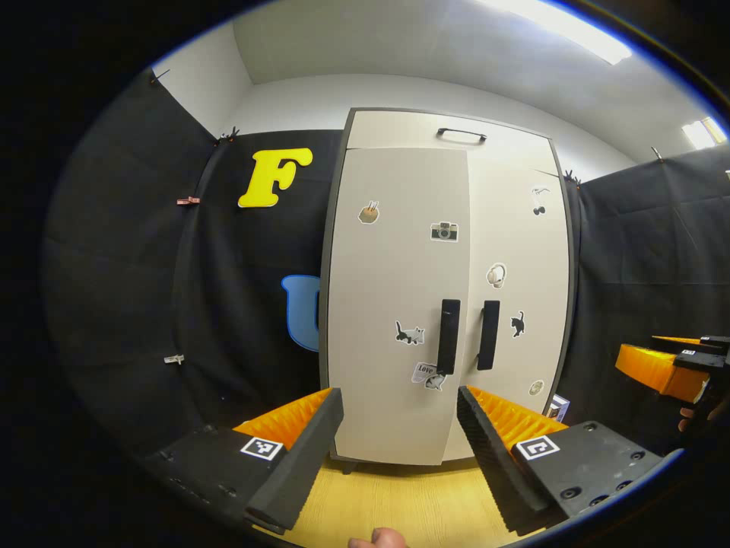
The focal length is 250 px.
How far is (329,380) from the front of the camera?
0.425m

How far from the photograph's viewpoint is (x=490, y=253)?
1.286 feet

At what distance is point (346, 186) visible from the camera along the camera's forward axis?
17.57 inches

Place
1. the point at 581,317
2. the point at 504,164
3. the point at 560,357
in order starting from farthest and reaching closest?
1. the point at 581,317
2. the point at 504,164
3. the point at 560,357

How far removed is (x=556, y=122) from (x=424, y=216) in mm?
1624

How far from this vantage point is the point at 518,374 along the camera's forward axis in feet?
1.235

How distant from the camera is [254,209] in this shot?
0.905 metres

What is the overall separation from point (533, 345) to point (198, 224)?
1226mm

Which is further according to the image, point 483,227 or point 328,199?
point 328,199

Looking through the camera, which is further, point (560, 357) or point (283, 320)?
point (283, 320)

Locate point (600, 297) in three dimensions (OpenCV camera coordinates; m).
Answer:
(1.075, 0.121, 0.724)

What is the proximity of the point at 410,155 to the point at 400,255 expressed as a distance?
0.721 ft

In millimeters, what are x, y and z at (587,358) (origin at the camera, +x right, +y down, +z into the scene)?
(998, 451, 695)

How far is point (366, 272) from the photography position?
0.413m

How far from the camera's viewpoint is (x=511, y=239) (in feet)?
1.283

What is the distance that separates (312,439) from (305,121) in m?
1.309

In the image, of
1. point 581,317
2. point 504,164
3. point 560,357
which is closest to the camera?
point 560,357

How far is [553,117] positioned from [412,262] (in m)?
1.735

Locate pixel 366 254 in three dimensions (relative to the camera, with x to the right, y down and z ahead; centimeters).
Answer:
(0.3, -3.8, 41.5)

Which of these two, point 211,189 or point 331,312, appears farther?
point 211,189

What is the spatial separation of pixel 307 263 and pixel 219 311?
43.6cm

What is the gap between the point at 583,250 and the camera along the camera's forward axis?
0.862 meters

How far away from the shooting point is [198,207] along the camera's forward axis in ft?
2.798
